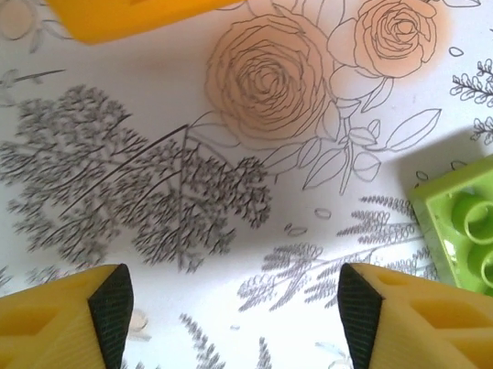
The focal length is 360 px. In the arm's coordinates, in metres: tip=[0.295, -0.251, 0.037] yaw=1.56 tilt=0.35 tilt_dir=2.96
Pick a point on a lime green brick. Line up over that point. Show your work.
Lime green brick: pixel (477, 226)
Going straight down, the gripper lands at: (230, 247)
Offset right in the picture ≈ 0.077 m
Offset up in the picture ≈ 0.007 m
Picture right, in the arm's axes = (cos(yaw), sin(yaw)) = (cos(1.56), sin(1.56)) = (0.011, 1.000)
Picture up, in the arm's axes = (-sin(yaw), cos(yaw)) = (-1.000, 0.011)
Move = offset right × picture right + offset up × picture up = 0.077 × (0.011, 1.000) + 0.007 × (-1.000, 0.011) = (-0.006, 0.077) m
New position = tip + move = (0.295, -0.251) + (-0.006, 0.077) = (0.289, -0.174) m
Length of the move = √((-0.006)² + 0.077²) = 0.077 m
Lined up before moving (within 0.02 m)? 0.077 ≥ 0.02, so no
